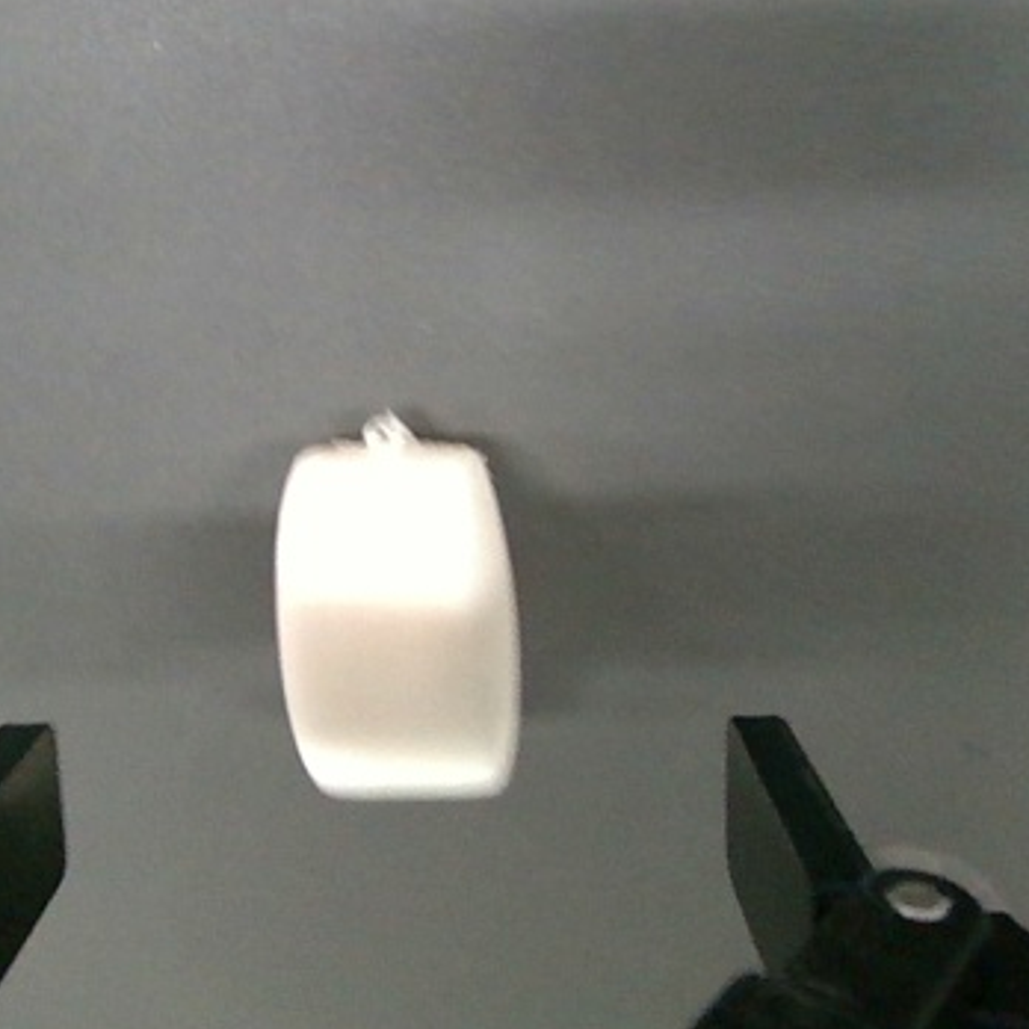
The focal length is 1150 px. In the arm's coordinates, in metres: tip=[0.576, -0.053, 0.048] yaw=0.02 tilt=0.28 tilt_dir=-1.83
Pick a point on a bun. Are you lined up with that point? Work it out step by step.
Bun: pixel (397, 616)
Where the gripper would land: (422, 669)
Gap right in the picture ~ -0.005 m
Gap up in the picture ~ 0.009 m
Picture right, in the arm's axes = (cos(yaw), sin(yaw)) = (cos(0.02), sin(0.02)) = (1.000, 0.020)
Picture up, in the arm's axes = (-sin(yaw), cos(yaw)) = (-0.020, 1.000)
Move = gap right * picture right + gap up * picture up = -0.005 * (1.000, 0.020) + 0.009 * (-0.020, 1.000) = (-0.005, 0.009) m
Goal = tip + move = (0.576, -0.053) + (-0.005, 0.009) = (0.571, -0.044) m
Distance to move = sqrt((-0.005)**2 + 0.009**2) = 0.010 m
Lined up (within 0.02 m)? 0.010 < 0.02, so yes
